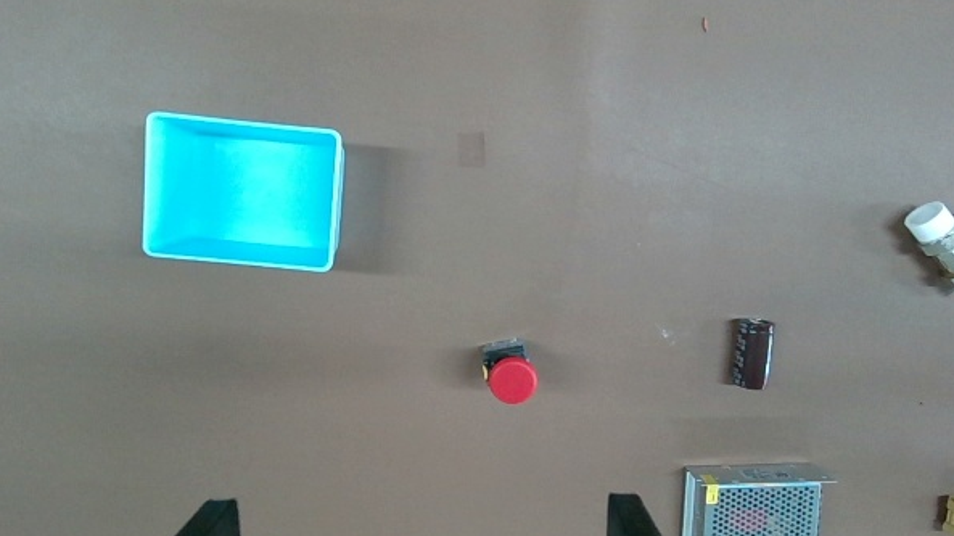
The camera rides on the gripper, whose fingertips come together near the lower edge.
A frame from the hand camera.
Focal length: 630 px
> What depth does the camera see the red button at? Round it. Tell me briefly.
The red button is at a depth of 50 centimeters.
> How far across, left or right, is the red button from the jaws? Round it. Answer in a sentence.
The left/right displacement of the red button relative to the tool tip is 5 centimeters to the right.
